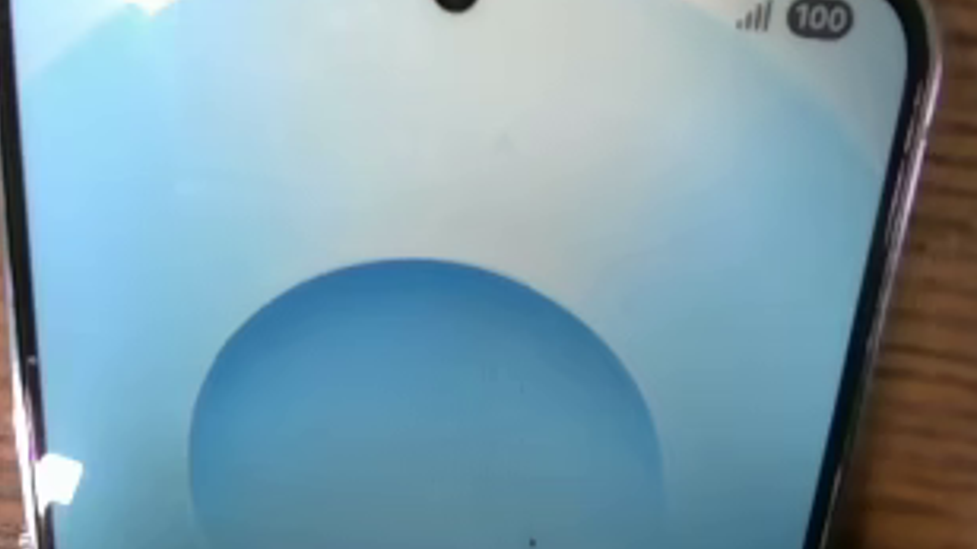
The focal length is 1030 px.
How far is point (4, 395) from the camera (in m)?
0.096
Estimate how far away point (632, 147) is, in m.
0.085
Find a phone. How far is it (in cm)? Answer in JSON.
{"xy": [461, 163], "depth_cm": 8.5}
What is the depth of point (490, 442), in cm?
9.4
